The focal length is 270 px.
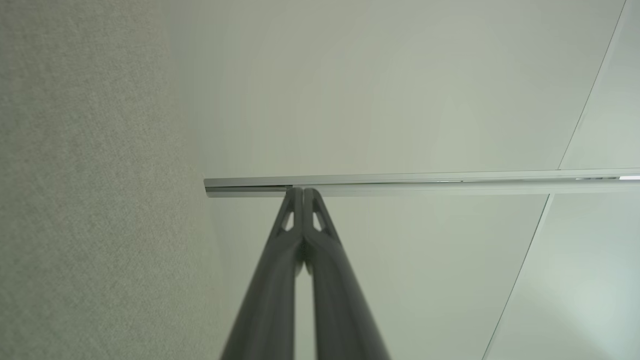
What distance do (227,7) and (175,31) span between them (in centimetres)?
12.9

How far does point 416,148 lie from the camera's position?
70.4 centimetres

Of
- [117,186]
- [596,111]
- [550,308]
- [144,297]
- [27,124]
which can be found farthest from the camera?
[550,308]

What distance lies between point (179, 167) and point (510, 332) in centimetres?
119.8

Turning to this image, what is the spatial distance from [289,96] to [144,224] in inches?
18.94

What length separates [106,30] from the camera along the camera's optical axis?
0.648 ft

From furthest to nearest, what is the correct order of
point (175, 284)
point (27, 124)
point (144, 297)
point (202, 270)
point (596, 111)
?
point (596, 111) > point (202, 270) > point (175, 284) > point (144, 297) > point (27, 124)

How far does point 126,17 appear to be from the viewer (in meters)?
0.223

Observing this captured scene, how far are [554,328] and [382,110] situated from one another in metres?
1.014

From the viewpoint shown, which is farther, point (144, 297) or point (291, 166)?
point (291, 166)

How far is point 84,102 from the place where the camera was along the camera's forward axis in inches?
6.91

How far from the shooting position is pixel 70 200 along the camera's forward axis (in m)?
0.163

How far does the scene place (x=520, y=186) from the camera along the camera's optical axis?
732mm

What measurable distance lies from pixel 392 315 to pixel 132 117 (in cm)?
97.0

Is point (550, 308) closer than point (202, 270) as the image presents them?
No

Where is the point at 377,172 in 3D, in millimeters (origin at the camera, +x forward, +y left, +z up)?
(731, -155, 20)

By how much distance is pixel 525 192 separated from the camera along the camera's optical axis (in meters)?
0.736

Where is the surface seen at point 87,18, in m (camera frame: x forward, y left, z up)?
(0.179, 0.169, 0.118)

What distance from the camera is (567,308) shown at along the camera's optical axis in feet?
2.958

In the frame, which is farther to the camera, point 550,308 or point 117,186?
point 550,308

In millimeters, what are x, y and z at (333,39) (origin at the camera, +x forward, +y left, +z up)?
(593, -30, 316)

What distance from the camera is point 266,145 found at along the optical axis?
69.3 cm

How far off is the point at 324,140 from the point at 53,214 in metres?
0.581
